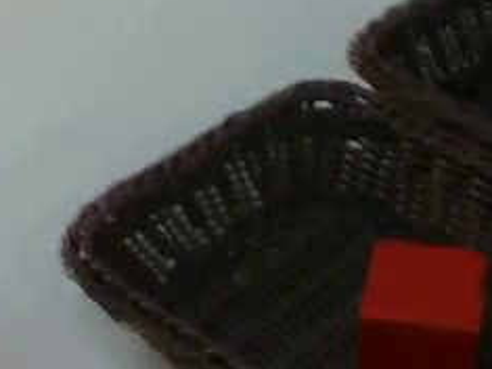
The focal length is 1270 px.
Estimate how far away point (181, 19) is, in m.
0.85
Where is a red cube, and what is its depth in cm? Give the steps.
Position in the image: (421, 313)
Opposite edges: (360, 313), (482, 331)
Size in pixels = sqrt((482 - 360)**2 + (331 - 313)**2) = 123 px
True size ~ 5.0 cm
Depth = focal length * true size / size in pixels = 1270 * 5.0 / 123 = 51.6 cm
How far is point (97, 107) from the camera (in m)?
0.77
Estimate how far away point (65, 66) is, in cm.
80.8
